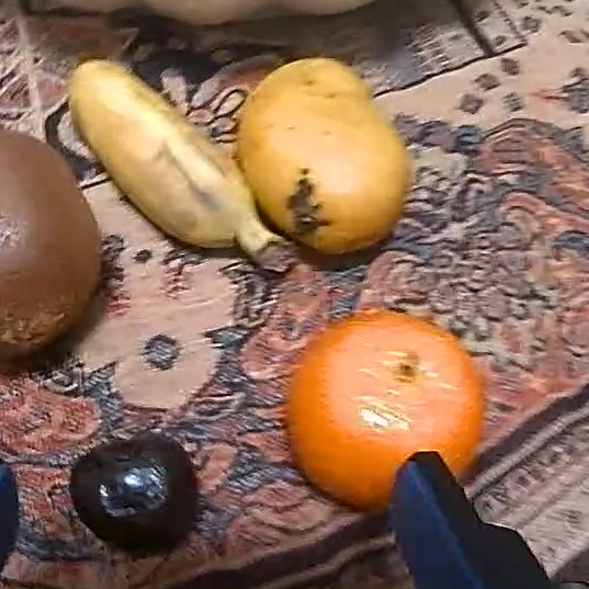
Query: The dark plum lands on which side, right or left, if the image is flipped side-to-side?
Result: Right.
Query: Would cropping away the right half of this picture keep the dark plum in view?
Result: Yes.
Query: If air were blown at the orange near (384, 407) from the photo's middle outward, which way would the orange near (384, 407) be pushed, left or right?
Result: Right.
